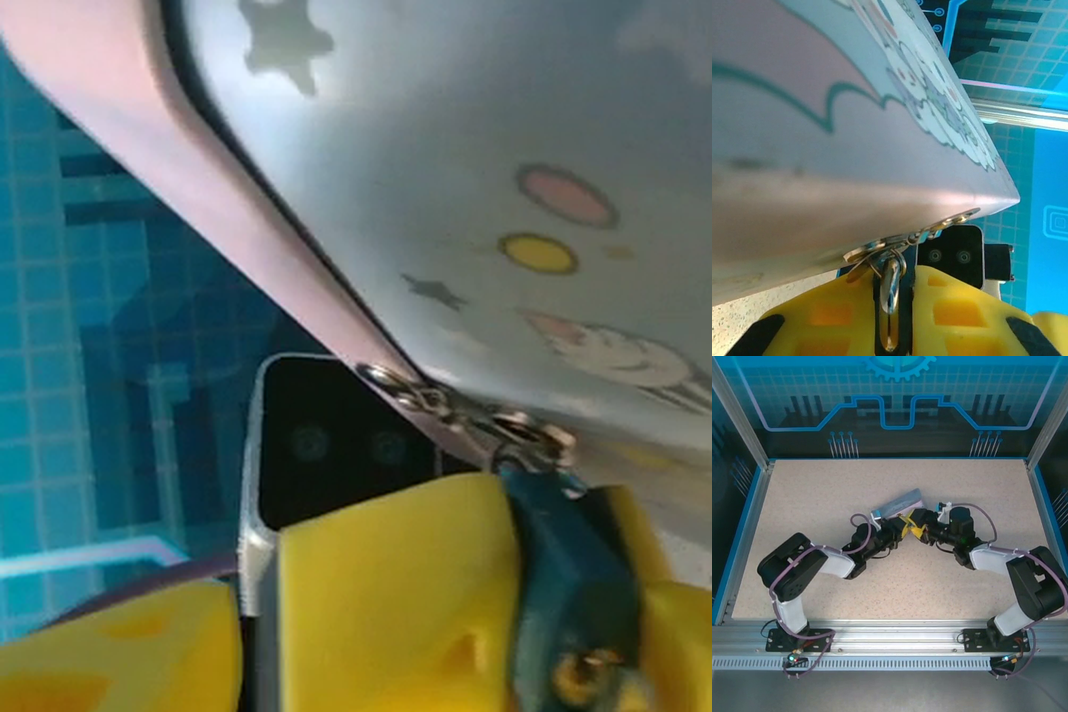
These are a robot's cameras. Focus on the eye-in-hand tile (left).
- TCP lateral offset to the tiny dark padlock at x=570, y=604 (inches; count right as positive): +0.5
